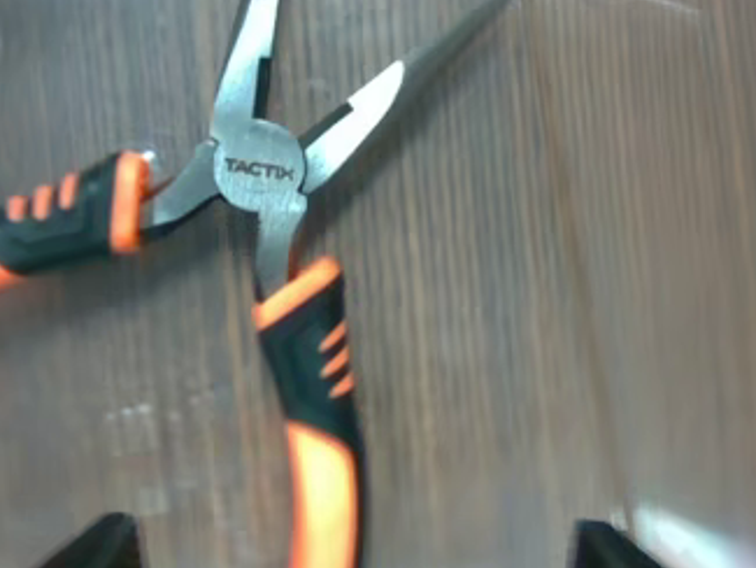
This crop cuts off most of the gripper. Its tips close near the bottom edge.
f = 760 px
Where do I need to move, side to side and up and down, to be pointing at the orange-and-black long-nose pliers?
45 mm to the left, 27 mm up.
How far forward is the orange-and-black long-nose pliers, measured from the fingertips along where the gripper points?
48 mm.
